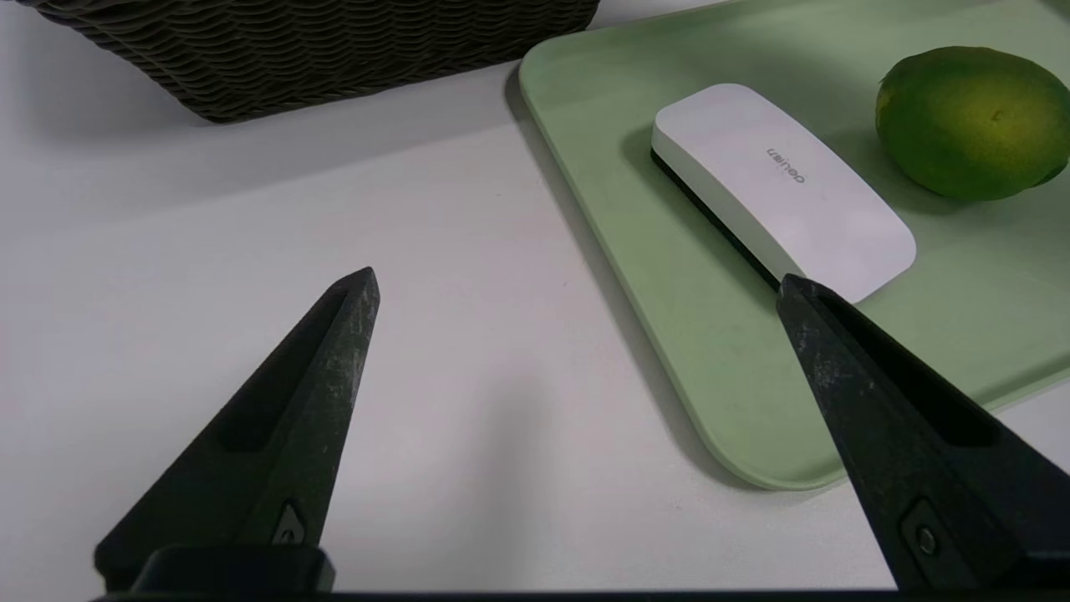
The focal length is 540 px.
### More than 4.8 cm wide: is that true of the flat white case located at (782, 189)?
yes

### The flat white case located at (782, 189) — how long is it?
12.7 cm

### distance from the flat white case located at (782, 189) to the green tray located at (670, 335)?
8.2 cm

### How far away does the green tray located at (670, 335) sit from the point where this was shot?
23.6 cm

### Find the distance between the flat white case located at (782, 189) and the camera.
23.6 cm

